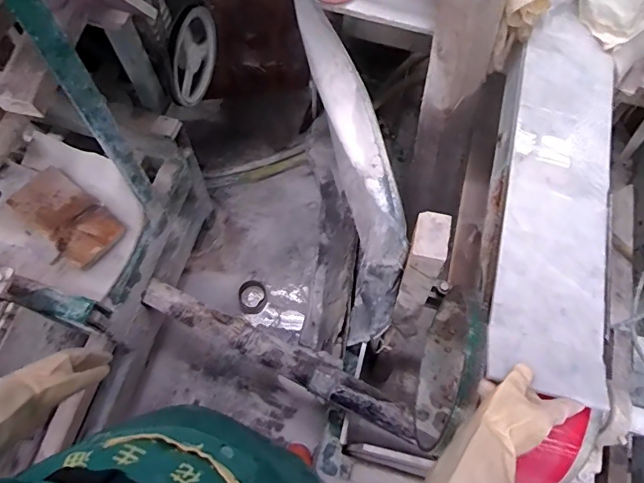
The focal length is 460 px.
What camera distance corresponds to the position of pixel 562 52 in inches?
30.81

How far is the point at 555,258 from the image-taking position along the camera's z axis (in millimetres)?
624

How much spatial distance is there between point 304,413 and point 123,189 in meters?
0.74

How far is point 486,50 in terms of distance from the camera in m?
0.81

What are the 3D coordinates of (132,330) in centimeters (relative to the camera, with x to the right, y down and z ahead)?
(-42.8, 20.2, 103.7)

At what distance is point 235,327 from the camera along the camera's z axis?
100.5cm

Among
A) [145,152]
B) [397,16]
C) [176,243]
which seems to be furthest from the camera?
[176,243]

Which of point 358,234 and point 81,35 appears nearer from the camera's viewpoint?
point 81,35

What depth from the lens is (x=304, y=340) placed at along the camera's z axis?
131.0 centimetres

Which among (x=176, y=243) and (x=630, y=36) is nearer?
(x=630, y=36)

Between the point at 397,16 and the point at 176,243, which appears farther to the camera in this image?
the point at 176,243

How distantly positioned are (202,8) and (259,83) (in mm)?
577

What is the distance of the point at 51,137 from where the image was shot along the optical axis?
1005 millimetres

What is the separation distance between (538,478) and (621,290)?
3.435 feet

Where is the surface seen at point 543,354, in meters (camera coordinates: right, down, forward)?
(0.282, 0.144, 0.585)

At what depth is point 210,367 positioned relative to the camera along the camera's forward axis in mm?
1260

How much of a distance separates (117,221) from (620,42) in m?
0.99

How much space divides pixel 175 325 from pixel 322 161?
66.6cm

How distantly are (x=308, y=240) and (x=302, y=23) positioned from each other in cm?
68.4

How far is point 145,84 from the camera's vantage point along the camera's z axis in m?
0.91

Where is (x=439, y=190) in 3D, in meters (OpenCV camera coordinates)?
(0.266, -0.115, 1.042)

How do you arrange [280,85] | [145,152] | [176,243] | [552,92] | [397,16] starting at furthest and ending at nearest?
1. [280,85]
2. [176,243]
3. [145,152]
4. [397,16]
5. [552,92]

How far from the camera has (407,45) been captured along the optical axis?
104.7 cm
